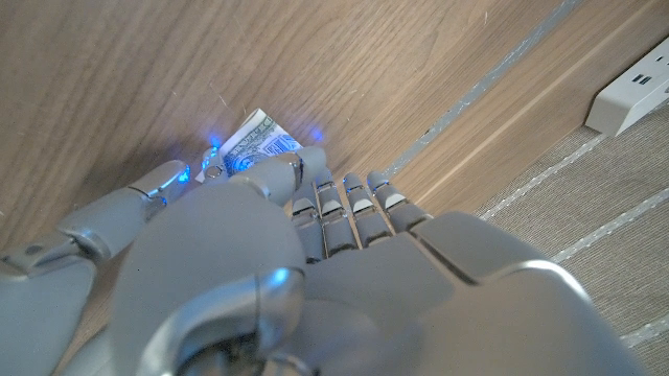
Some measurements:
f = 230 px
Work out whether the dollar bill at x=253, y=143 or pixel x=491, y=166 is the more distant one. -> Pixel x=491, y=166
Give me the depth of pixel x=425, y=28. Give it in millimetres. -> 184 mm
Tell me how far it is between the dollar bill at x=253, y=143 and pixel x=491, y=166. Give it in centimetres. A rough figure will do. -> 36 cm
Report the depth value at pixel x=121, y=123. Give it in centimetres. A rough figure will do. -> 15 cm
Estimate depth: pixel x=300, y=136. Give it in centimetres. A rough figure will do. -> 20 cm
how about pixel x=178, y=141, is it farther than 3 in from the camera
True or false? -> True
